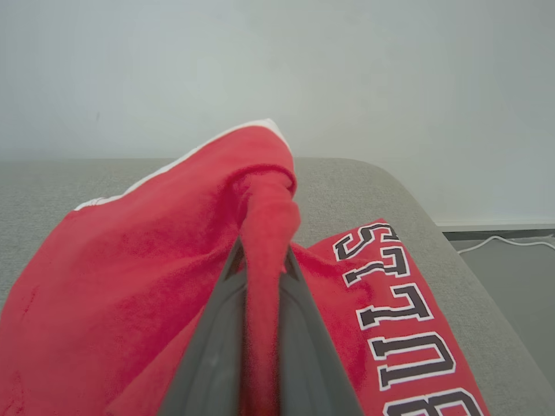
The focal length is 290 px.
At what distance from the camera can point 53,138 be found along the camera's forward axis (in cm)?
44.8

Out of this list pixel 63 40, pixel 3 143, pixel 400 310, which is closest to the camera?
pixel 400 310

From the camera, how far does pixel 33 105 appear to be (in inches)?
16.03

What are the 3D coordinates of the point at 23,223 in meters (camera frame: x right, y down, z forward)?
(-0.219, 0.013, 0.231)

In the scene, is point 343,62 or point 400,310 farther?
point 343,62

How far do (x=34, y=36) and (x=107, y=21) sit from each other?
0.10 metres

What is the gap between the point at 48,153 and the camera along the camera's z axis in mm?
462

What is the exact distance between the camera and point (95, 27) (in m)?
0.36

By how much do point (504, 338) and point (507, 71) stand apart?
19.11 inches

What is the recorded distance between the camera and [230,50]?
40.8cm

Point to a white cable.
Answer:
(537, 243)

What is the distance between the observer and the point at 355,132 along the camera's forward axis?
52.9cm

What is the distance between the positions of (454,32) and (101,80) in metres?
0.54

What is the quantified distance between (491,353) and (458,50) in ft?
1.48

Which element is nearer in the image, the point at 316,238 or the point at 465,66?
the point at 316,238

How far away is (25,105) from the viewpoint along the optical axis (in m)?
0.40

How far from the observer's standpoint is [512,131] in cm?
57.8

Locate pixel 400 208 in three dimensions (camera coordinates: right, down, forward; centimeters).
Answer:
(14.4, 0.1, 33.5)
